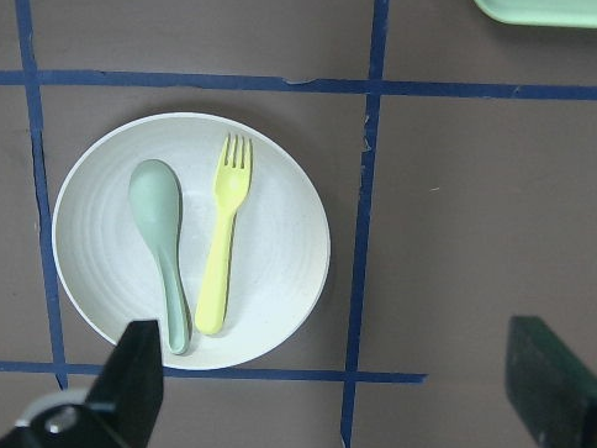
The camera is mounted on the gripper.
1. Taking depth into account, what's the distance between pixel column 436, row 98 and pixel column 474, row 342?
20.2 cm
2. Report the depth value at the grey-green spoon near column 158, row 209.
41.1 cm
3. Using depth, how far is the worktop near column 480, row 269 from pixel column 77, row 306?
30.5 cm
